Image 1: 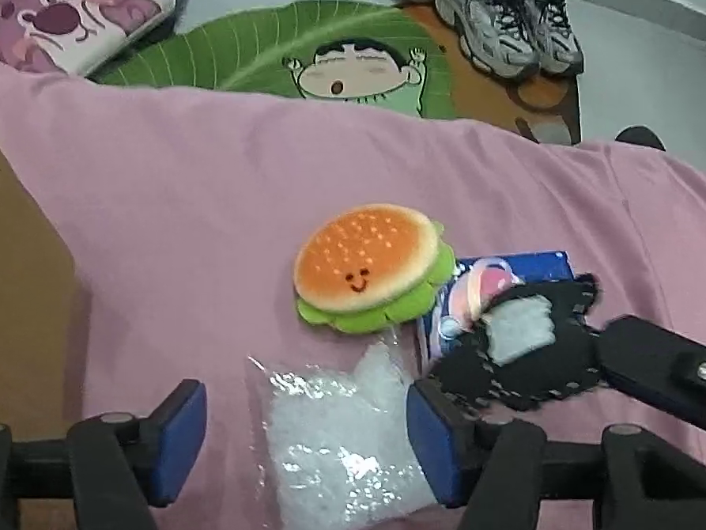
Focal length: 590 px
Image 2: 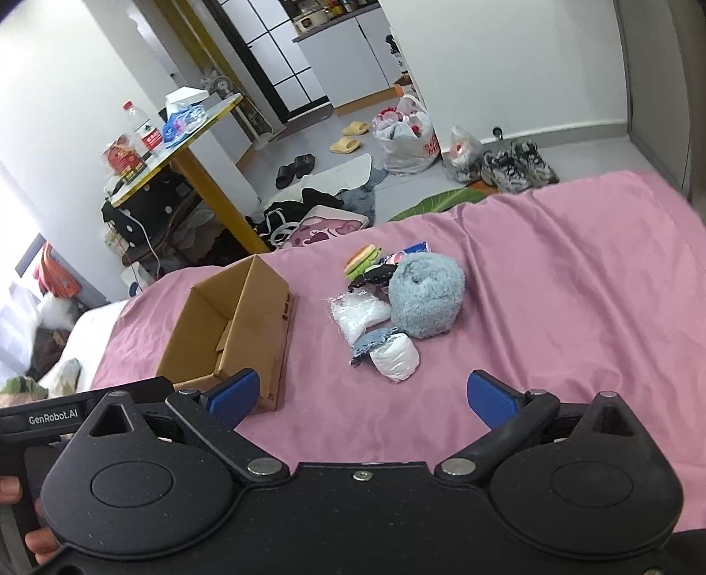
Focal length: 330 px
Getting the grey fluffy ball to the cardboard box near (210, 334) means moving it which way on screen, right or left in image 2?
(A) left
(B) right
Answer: A
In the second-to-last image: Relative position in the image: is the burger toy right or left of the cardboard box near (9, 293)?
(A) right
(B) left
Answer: A
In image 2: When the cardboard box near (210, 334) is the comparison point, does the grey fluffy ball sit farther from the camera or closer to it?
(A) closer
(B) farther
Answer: A
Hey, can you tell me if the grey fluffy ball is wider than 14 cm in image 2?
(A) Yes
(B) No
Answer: B
